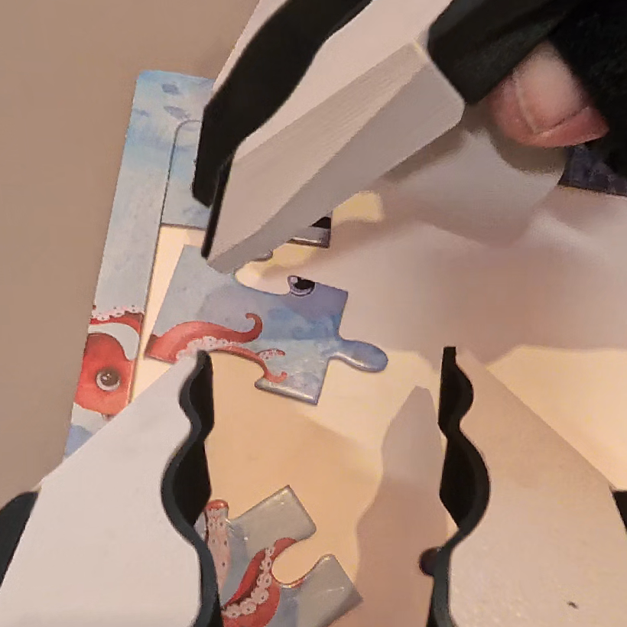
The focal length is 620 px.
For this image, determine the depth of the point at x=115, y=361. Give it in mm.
161 mm
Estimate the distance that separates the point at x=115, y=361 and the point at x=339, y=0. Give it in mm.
97 mm
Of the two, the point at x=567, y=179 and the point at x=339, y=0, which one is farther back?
The point at x=567, y=179
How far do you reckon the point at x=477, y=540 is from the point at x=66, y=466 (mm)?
63 mm
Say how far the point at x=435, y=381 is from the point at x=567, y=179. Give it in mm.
82 mm
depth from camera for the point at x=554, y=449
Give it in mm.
96 mm
